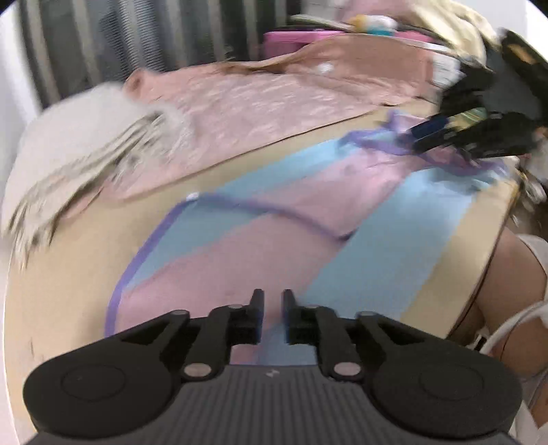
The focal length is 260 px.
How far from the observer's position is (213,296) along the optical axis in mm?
187

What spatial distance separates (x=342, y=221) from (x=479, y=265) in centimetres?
14.3

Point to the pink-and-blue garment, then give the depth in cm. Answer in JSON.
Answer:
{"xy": [301, 219], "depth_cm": 23.5}

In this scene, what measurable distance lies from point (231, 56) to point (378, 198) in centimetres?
84.6

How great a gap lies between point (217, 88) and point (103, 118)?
14.32 inches

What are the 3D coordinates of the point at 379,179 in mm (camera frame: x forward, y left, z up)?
(261, -117, 58)

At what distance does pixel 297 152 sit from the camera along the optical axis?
1.044 feet

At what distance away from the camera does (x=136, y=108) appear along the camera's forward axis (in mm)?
308

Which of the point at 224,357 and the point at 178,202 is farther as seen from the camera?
the point at 178,202

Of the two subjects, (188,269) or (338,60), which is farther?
(338,60)

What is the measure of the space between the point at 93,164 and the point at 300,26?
2.646 ft

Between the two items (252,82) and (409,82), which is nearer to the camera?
(409,82)

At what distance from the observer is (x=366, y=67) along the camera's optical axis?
523mm

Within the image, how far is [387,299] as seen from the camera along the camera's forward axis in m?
0.171

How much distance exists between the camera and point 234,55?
76.7cm

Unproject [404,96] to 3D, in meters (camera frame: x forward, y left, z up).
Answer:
(0.467, -0.299, 0.309)

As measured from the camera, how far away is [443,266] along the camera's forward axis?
18.3cm

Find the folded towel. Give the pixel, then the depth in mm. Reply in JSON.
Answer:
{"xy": [85, 144], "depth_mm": 267}

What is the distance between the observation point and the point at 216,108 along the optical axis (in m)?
0.457
